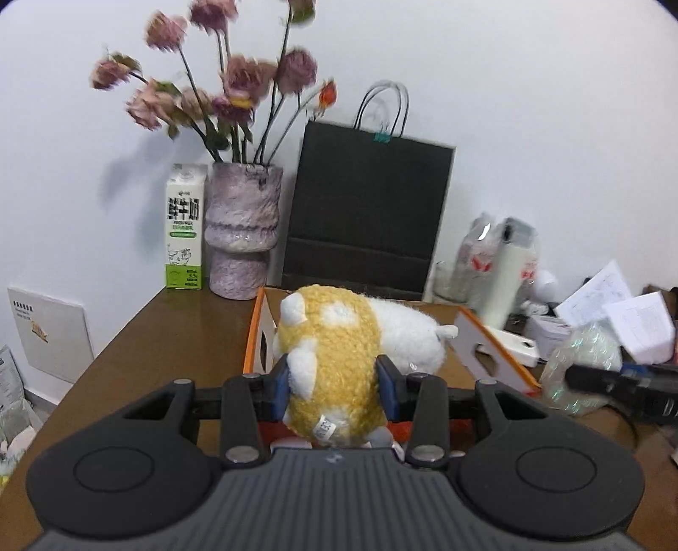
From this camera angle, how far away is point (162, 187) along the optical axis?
57.7cm

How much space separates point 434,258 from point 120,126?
0.766m

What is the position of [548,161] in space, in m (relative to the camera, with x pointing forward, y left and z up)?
(0.575, -0.494, 0.285)

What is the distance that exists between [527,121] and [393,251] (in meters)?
0.449

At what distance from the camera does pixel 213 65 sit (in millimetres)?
489

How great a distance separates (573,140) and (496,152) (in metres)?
0.249

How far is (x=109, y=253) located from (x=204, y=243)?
1.040 ft

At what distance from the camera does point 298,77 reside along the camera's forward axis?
0.365 meters

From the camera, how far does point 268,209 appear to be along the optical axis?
51.0 centimetres

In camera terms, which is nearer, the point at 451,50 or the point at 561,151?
the point at 451,50

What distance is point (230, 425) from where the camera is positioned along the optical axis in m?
0.070

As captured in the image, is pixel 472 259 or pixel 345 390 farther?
pixel 472 259

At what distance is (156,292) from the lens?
66.2cm

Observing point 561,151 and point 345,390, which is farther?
point 561,151

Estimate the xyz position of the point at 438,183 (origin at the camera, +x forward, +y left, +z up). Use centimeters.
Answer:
(49.0, -16.9, 16.7)

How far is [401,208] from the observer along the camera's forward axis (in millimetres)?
509

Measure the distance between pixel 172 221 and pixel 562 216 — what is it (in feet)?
2.812

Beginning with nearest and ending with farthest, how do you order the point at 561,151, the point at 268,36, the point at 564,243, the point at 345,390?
the point at 345,390 < the point at 268,36 < the point at 561,151 < the point at 564,243

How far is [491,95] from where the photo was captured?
526 mm

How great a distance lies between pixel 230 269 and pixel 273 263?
0.096 meters

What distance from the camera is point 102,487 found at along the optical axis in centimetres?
3.8

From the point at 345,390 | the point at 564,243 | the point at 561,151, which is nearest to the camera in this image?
the point at 345,390

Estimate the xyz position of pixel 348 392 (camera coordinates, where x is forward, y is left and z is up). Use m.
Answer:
(0.129, -0.005, -0.046)
